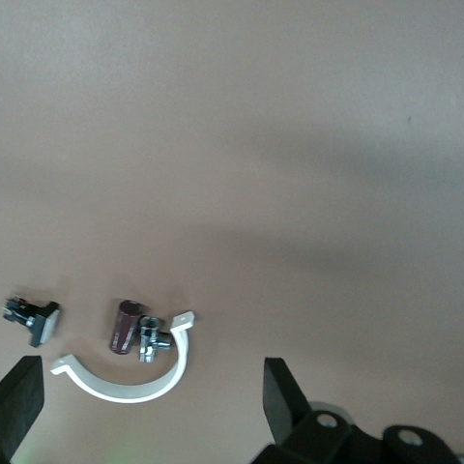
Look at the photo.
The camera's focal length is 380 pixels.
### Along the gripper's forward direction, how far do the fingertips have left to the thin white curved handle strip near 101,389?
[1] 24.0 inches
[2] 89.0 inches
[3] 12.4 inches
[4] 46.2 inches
[3]

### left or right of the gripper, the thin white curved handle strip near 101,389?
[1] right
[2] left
[2]

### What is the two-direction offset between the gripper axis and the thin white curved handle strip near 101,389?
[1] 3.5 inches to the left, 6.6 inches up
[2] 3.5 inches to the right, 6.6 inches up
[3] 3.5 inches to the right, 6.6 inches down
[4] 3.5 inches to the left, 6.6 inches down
[4]

